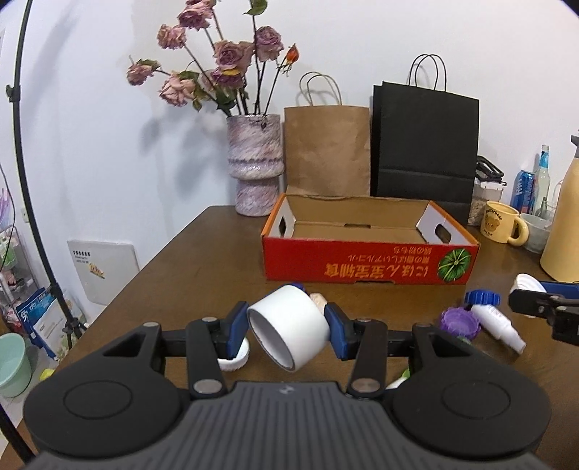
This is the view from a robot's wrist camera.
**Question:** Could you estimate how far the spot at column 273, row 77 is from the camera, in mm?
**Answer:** approximately 596 mm

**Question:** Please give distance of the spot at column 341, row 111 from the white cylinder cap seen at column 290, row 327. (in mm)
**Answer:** approximately 575 mm

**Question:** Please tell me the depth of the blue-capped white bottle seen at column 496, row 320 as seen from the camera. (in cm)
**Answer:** approximately 24.9 cm

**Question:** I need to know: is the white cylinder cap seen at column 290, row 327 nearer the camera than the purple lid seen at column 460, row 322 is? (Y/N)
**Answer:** Y

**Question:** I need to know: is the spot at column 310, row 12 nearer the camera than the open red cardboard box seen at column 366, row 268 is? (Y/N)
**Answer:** N

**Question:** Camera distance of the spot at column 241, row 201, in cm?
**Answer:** approximately 64.0 cm

